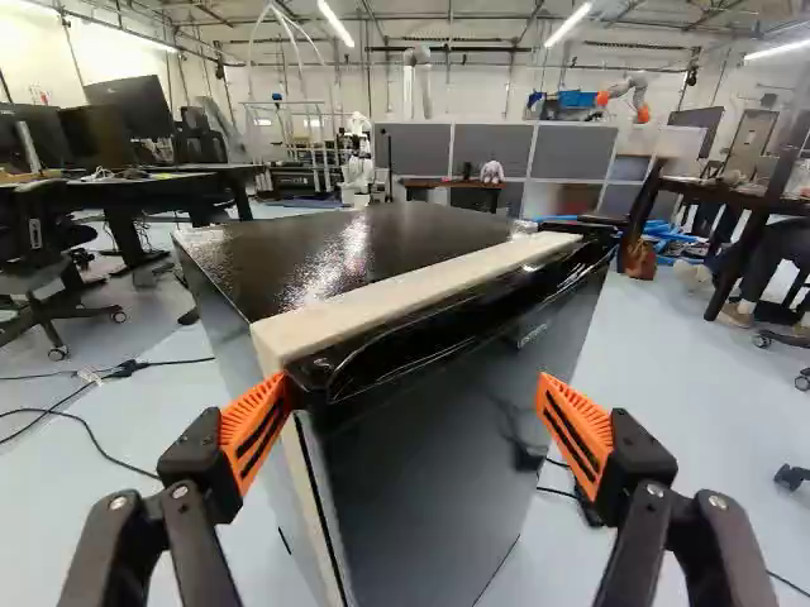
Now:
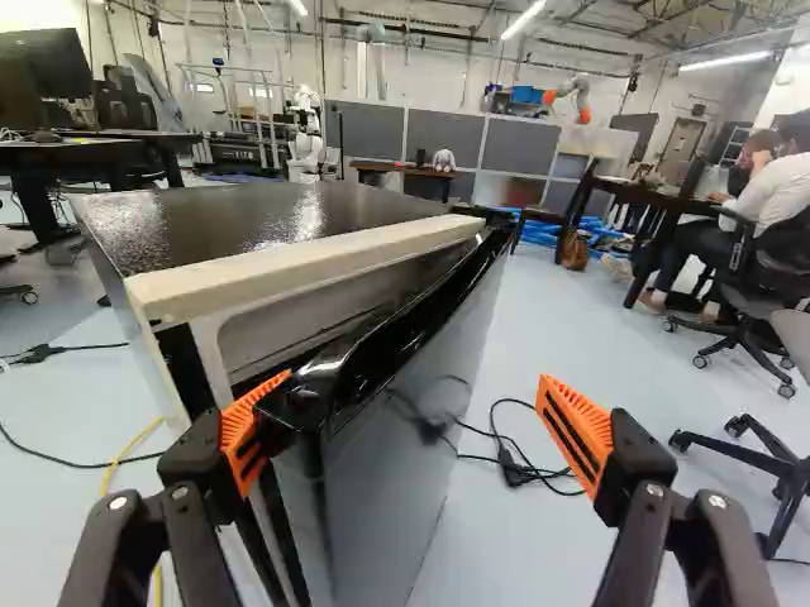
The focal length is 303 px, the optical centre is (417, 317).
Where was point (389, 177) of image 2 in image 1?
[436, 192]
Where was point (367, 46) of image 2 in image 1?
[413, 68]
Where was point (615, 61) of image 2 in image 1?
[670, 56]
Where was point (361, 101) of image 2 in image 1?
[407, 122]
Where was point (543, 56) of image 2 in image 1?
[591, 58]
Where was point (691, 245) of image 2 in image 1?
[782, 249]
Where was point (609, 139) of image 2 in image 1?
[672, 137]
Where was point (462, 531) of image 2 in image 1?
[539, 574]
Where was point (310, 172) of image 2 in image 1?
[361, 193]
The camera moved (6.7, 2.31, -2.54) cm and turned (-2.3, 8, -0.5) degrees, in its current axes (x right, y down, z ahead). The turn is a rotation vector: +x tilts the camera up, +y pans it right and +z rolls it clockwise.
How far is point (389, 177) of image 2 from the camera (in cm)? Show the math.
Same point in image 1: (436, 192)
Lens distortion: small
Without the rotation = (436, 192) rotated by (2.3, -8, 0.5) degrees = (395, 177)
Disparity in x = 395 − 389 = 6 px, too small to triangulate
Depth ≈ 329.3 cm
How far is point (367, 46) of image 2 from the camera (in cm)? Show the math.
Same point in image 1: (413, 68)
Lens distortion: small
Without the rotation = (413, 68) rotated by (2.3, -8, 0.5) degrees = (372, 44)
Disparity in x = 372 − 367 = 5 px, too small to triangulate
Depth ≈ 286.0 cm
